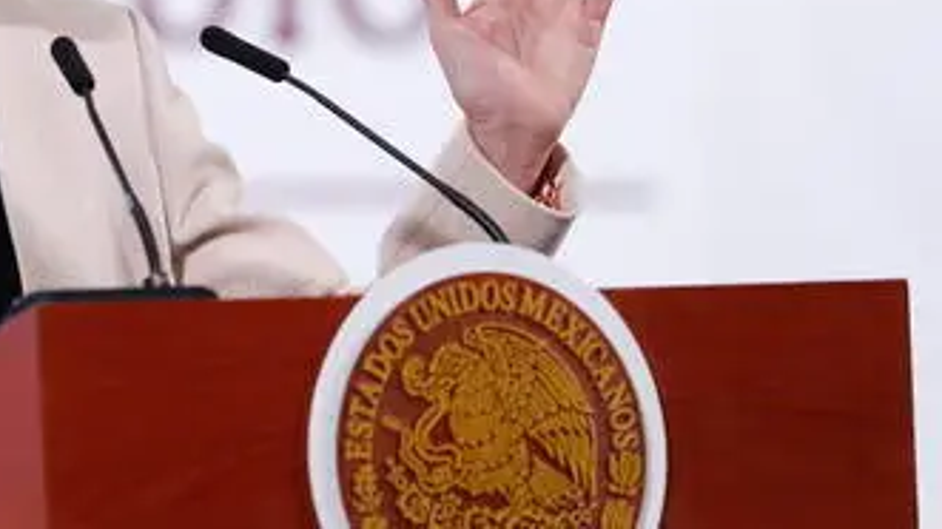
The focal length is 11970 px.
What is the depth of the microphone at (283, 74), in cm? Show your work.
Edge pixels: (199, 31), (510, 239)
Actual span parallel to the image plane ≈ 17.4 cm
Span in the image = √((510 − 199)² + (239 − 31)²) = 374 px
Distance = focal length × actual span / span in the image = 11970 × 17.4 / 374 = 556.9 cm
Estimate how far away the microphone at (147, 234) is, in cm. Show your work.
Edge pixels: (71, 37), (71, 302)
Actual span parallel to the image plane ≈ 12.3 cm
Span in the image = 302 − 37 = 265 px
Distance = focal length × actual span / span in the image = 11970 × 12.3 / 265 = 555.6 cm
